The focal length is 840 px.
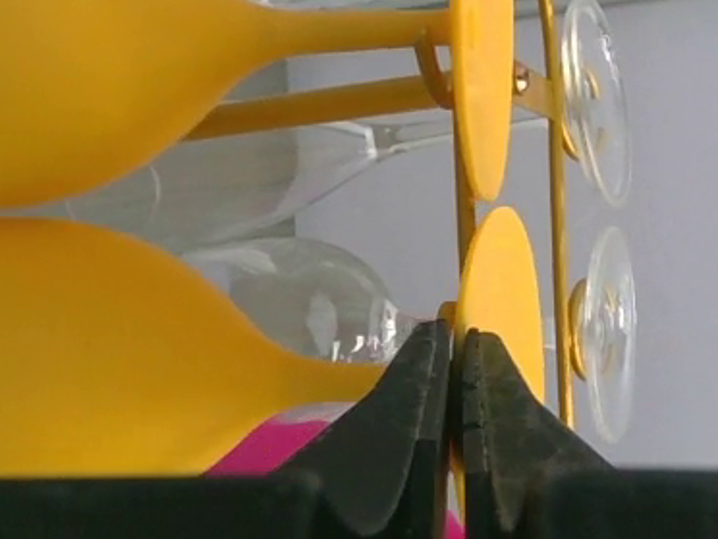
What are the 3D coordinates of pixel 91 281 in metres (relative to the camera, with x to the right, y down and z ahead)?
(-0.054, 0.002, 0.180)

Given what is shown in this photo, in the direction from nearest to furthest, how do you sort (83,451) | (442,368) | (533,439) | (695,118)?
(533,439) → (442,368) → (83,451) → (695,118)

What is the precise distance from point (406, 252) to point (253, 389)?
1.944ft

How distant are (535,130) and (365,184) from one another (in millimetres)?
165

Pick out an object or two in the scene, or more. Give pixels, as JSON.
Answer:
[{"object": "yellow wine glass", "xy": [33, 368]}]

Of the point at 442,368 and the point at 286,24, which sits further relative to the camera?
the point at 286,24

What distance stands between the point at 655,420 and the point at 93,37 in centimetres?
61.5

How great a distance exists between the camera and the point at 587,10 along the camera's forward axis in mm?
263

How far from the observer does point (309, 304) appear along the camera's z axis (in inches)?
12.15

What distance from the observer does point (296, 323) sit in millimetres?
308

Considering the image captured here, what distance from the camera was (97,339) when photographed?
17.4cm

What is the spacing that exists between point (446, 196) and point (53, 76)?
1.929 feet

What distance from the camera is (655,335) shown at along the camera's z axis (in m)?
0.676

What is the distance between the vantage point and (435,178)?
0.746 metres

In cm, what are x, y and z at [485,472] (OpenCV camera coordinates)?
(1.2, 2.0, 8.1)

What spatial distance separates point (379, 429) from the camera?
94 mm

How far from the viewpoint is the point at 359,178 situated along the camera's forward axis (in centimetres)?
77.4

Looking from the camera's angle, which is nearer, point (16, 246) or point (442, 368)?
point (442, 368)
